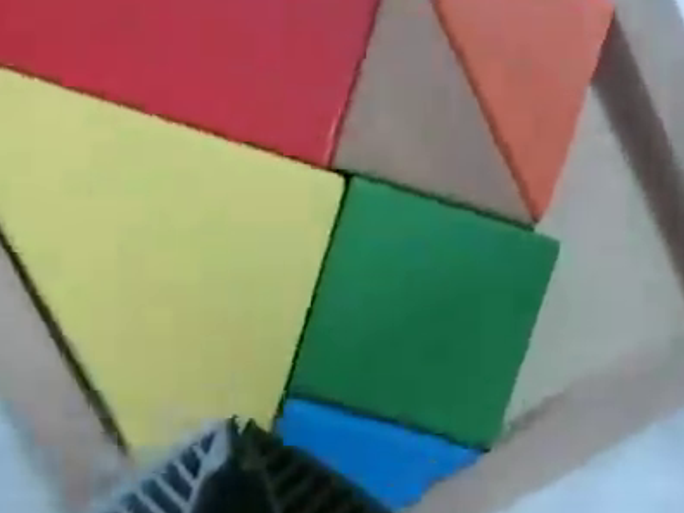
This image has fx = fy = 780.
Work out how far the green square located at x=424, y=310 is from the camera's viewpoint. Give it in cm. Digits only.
11.7
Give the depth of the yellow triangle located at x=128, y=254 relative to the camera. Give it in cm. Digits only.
10.9
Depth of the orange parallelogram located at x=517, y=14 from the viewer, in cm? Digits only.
11.9
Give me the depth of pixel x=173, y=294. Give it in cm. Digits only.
11.1
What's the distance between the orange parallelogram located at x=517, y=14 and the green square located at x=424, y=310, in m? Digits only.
0.044
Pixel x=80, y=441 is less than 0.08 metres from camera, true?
no
